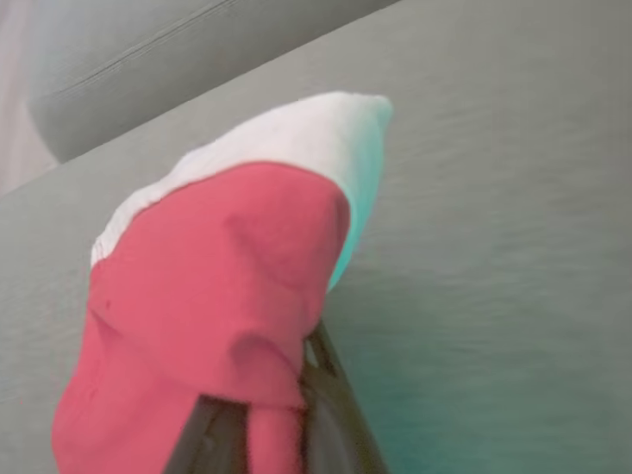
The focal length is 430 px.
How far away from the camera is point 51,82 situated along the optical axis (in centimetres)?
45.3

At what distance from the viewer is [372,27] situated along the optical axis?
0.242 meters

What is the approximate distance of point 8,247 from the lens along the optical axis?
0.869ft

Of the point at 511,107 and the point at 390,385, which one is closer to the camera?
the point at 390,385

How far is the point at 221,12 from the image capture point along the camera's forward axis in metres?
0.411

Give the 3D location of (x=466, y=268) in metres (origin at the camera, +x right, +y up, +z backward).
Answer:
(0.054, -0.012, -0.160)

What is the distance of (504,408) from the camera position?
136 mm

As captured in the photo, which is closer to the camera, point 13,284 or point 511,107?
point 511,107

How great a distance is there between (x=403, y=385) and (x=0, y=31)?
1.936 metres

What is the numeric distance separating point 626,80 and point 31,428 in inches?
11.89

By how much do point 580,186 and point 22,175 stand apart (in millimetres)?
1189

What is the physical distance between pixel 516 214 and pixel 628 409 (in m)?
0.072

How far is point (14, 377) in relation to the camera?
0.678 feet

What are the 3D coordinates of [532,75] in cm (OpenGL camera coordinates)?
(9.0, 6.7, -19.3)

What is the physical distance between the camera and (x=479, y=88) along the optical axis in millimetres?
198

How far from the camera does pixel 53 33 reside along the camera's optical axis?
462mm

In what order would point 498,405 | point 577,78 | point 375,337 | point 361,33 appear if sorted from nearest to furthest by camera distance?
point 498,405, point 375,337, point 577,78, point 361,33

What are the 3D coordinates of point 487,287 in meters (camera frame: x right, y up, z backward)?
(0.060, -0.018, -0.155)

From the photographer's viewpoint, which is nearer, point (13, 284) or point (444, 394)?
point (444, 394)

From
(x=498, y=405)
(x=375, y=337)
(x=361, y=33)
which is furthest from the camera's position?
(x=361, y=33)

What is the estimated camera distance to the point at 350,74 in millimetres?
229

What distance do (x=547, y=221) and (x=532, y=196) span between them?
0.012m

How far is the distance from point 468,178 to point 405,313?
0.199ft
